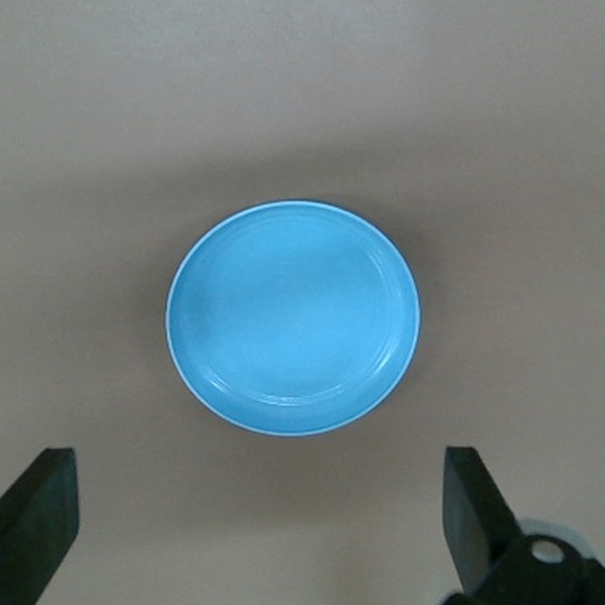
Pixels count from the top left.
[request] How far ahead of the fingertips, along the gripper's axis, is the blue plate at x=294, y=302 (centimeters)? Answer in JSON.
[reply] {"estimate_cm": 34}
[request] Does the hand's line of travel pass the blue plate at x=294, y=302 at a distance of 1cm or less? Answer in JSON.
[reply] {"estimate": false}
